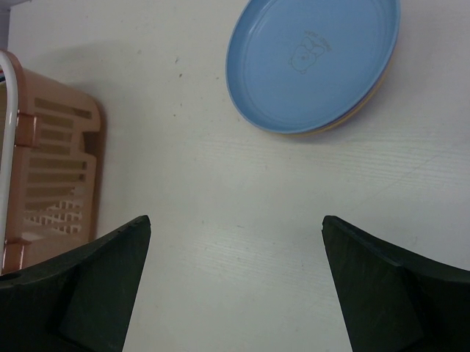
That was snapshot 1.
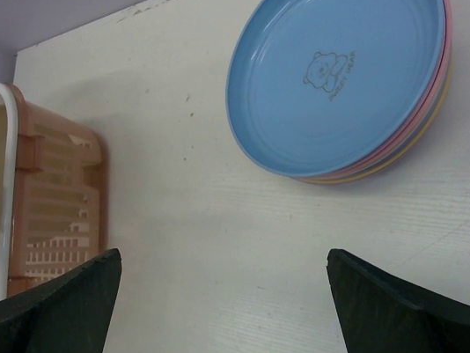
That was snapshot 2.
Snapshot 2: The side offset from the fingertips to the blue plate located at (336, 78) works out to 10.0 cm to the right.
